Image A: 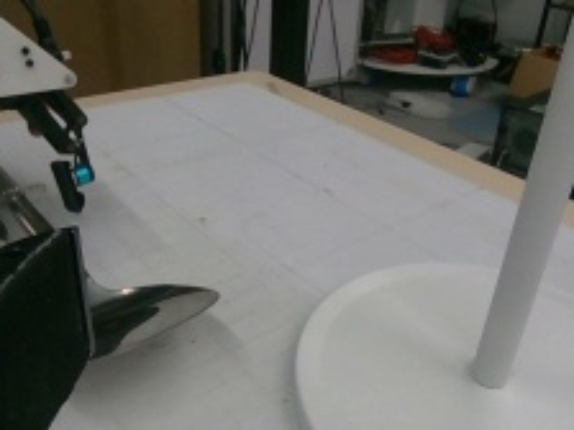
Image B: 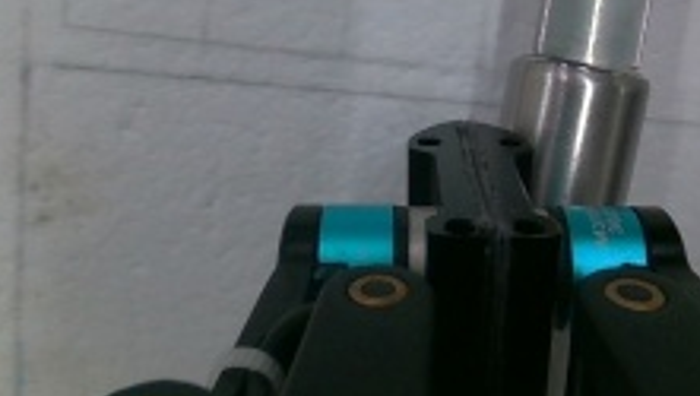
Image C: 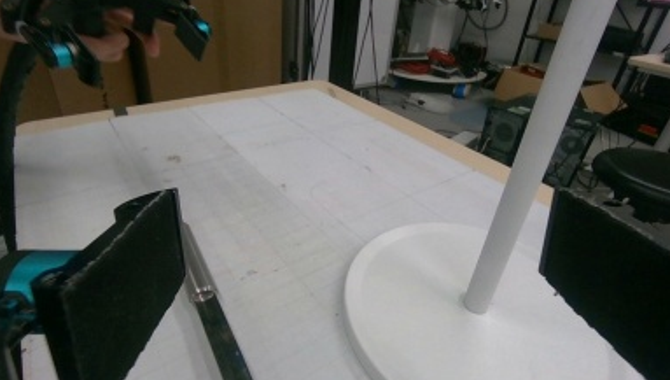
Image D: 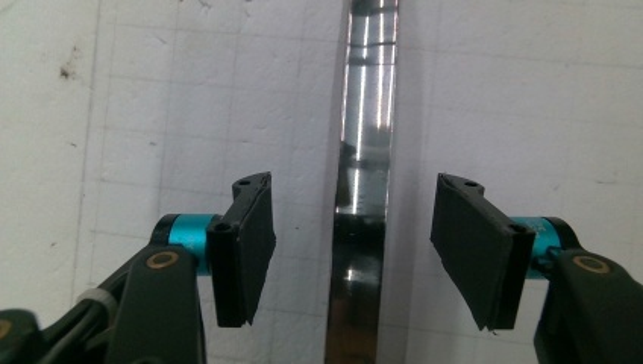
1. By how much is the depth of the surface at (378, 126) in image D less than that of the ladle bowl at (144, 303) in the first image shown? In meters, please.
0.18 metres
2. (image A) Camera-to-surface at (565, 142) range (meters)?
0.22 metres
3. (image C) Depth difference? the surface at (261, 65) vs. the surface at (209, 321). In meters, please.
1.82 metres
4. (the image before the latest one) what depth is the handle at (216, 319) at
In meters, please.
0.27 metres
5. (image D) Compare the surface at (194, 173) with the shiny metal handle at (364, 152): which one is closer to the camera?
The shiny metal handle at (364, 152)
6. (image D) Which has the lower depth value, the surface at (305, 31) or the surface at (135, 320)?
The surface at (135, 320)
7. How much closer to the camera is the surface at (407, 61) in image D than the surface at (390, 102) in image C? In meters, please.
2.66 metres
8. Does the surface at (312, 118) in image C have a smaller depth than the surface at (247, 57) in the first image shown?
Yes
